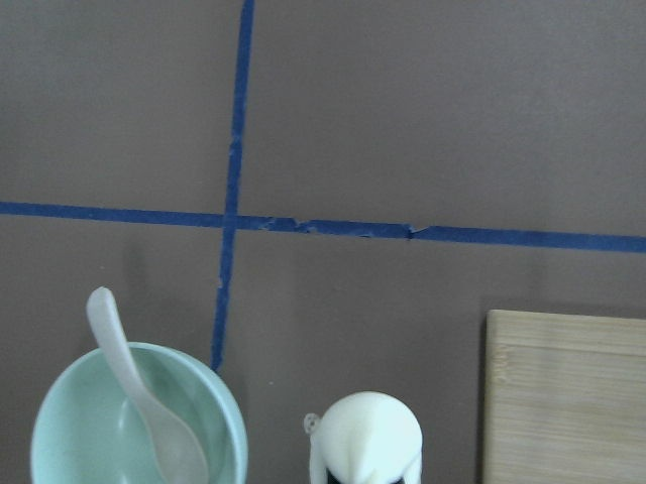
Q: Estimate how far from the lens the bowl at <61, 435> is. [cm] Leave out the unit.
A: 29.8
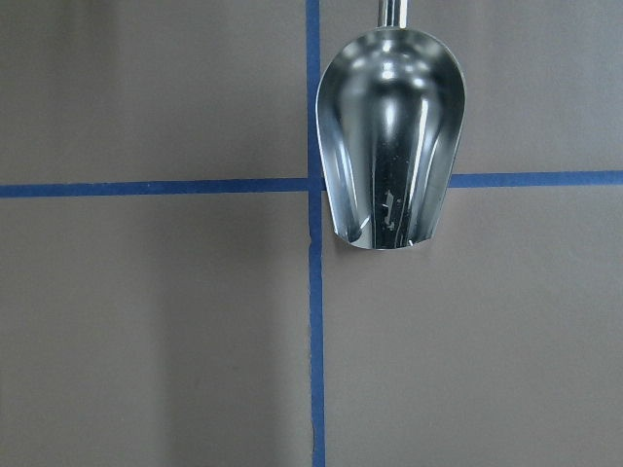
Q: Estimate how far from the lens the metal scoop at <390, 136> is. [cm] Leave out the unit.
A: 30.4
